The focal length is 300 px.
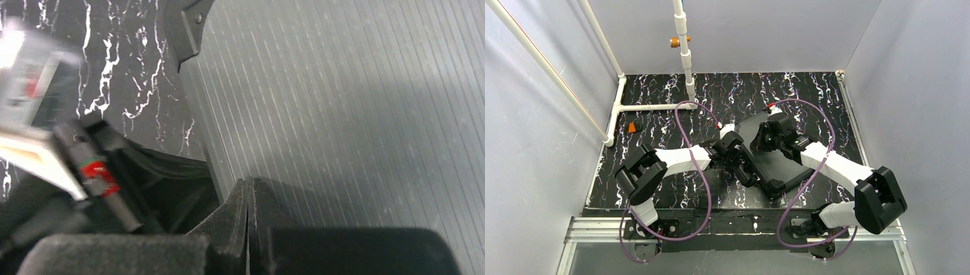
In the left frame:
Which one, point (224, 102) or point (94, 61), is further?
point (94, 61)

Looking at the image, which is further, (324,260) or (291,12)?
(291,12)

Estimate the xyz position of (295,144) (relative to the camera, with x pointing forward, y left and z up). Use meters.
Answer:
(0.140, -0.025, -0.003)

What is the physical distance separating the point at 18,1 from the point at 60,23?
96 millimetres

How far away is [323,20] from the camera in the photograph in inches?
5.01

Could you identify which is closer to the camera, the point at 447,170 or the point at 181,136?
the point at 447,170

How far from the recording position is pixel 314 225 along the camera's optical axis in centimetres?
13.9

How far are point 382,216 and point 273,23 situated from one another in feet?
0.323

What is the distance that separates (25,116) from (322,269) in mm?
130

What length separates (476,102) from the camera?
10.3cm

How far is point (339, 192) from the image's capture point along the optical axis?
0.432 feet

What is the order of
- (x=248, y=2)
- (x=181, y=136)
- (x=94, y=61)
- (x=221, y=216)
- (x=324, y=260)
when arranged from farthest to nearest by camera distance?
(x=94, y=61), (x=181, y=136), (x=248, y=2), (x=221, y=216), (x=324, y=260)

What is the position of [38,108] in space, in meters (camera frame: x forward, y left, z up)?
(0.122, 0.081, 0.011)

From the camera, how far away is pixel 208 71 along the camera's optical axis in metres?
0.159

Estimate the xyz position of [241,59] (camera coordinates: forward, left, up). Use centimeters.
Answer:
(14.9, 0.0, 3.8)

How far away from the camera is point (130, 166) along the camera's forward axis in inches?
6.36

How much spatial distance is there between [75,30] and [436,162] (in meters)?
0.399

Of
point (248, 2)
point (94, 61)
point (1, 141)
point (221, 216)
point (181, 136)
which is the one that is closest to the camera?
point (221, 216)

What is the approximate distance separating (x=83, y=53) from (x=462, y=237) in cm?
39.7

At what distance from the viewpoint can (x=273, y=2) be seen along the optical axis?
0.451 feet

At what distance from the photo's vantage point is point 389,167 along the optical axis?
0.394 ft

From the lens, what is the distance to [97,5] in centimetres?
34.4

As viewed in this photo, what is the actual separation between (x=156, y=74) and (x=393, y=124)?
0.825 feet
